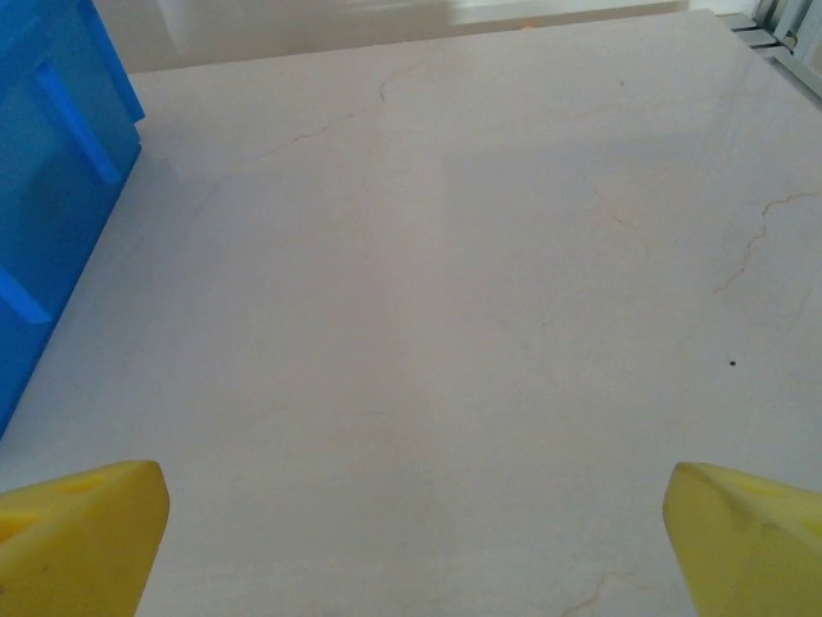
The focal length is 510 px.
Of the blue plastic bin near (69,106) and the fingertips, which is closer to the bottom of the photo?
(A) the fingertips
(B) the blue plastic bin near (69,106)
A
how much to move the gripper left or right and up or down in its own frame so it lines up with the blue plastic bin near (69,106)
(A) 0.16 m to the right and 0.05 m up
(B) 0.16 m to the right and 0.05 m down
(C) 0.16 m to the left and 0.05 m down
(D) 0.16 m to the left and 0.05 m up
D
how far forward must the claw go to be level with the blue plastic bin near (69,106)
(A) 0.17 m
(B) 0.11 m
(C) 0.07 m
A
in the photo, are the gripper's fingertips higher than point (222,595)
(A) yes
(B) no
A
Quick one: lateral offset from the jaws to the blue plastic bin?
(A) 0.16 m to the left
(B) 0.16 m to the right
A
